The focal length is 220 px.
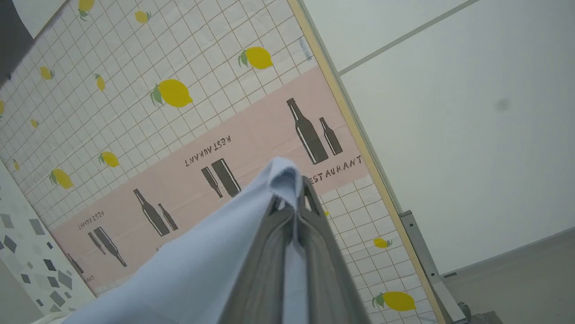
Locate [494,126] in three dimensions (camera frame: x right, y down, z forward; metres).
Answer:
(0.663, -0.109, 0.685)

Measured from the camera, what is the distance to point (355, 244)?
63.6 cm

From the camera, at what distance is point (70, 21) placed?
65.8 cm

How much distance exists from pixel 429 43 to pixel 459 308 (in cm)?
84.9

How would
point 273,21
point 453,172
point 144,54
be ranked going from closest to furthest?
1. point 273,21
2. point 144,54
3. point 453,172

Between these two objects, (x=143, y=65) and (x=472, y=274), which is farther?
(x=472, y=274)

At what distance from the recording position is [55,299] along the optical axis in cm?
93.0

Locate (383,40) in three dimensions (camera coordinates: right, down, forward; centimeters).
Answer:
(30.1, -37.3, 68.3)

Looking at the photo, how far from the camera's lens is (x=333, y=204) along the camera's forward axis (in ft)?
2.049

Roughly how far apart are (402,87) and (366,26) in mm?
222

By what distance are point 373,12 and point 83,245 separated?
4.364 feet

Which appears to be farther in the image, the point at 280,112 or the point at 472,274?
the point at 472,274

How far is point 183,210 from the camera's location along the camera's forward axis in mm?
718

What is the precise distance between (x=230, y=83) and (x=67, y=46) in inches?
22.69

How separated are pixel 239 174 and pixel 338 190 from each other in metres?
0.291

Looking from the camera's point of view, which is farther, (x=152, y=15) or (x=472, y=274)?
(x=472, y=274)

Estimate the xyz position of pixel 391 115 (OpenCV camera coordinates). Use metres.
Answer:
(0.347, -0.149, 0.731)

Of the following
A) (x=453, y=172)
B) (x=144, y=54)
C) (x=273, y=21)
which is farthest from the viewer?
(x=453, y=172)

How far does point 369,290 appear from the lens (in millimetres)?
657

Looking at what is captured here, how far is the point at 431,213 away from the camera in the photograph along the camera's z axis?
77.5 centimetres

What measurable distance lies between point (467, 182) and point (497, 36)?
0.458 meters

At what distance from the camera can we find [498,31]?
0.628 m

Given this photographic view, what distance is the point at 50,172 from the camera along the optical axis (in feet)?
2.583
